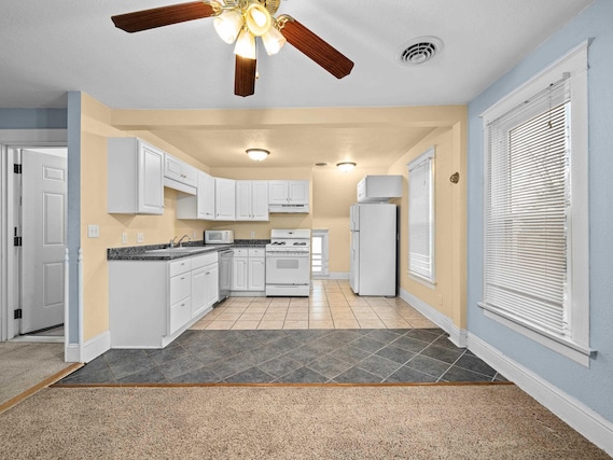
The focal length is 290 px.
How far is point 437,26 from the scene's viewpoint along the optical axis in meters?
1.77

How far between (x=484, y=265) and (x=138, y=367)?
317 centimetres

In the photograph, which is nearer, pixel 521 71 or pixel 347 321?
pixel 521 71

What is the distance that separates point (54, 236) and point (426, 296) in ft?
15.7

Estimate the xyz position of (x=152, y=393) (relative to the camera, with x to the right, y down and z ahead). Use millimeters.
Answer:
(-1115, 1187, 2079)

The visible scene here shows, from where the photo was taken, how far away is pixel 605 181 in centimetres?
153

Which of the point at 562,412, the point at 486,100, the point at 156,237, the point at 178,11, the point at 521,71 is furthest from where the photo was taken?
the point at 156,237

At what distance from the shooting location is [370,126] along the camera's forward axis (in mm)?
3008

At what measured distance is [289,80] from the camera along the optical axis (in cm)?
242

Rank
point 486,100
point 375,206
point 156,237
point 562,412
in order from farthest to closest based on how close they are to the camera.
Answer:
point 375,206 > point 156,237 > point 486,100 > point 562,412

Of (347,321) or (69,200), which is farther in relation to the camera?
(347,321)

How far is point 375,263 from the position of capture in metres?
4.99

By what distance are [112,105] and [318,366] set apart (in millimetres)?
3238

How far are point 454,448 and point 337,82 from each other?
8.77ft

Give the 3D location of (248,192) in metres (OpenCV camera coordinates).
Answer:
(-1.09, -0.70, 5.35)

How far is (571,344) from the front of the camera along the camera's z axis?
168 centimetres

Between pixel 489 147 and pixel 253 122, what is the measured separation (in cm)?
226

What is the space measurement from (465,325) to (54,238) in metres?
4.79

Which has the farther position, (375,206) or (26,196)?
(375,206)

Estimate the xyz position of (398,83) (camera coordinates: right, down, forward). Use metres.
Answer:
(0.79, -1.26, 2.46)

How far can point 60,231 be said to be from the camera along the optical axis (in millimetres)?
3549

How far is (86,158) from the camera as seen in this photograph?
2.67 m

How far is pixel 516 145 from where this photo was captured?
220cm
